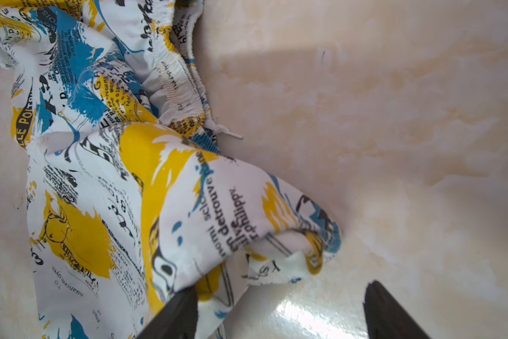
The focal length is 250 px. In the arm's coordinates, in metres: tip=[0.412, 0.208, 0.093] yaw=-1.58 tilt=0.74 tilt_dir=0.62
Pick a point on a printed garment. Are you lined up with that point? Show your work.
Printed garment: at (153, 217)
Where the gripper would land if lowered straight down: (328, 249)
Offset right in the picture: about -0.057 m
Offset up in the picture: about 0.025 m
Picture right, in the arm's axes = (cos(yaw), sin(yaw)) = (cos(-1.58), sin(-1.58)) = (-0.009, -1.000)
Picture up, in the arm's axes = (-sin(yaw), cos(yaw)) = (1.000, -0.009)
Move = offset right * picture right + offset up * picture up = -0.057 * (-0.009, -1.000) + 0.025 * (1.000, -0.009) = (0.026, 0.057) m
Goal = tip + move = (0.412, 0.208) + (0.026, 0.057) = (0.438, 0.265) m
Distance to move = sqrt(0.026^2 + 0.057^2) = 0.063 m
Lined up (within 0.02 m)? 0.063 >= 0.02, so no
